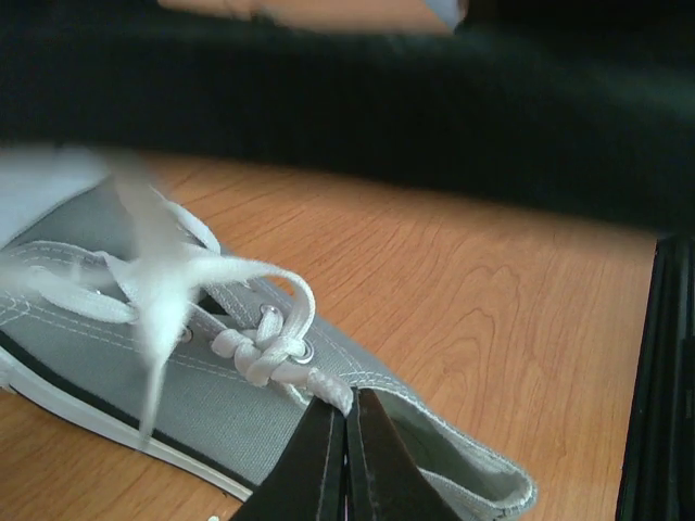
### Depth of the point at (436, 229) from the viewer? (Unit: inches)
12.6

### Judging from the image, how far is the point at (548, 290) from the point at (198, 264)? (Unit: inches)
11.9

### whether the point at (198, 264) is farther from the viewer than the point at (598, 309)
No.

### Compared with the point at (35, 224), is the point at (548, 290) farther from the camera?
Yes.

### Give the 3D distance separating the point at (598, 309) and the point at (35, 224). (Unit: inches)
16.1

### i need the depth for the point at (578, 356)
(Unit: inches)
12.8

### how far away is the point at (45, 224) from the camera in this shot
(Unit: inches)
5.7

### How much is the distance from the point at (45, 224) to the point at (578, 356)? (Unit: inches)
13.7

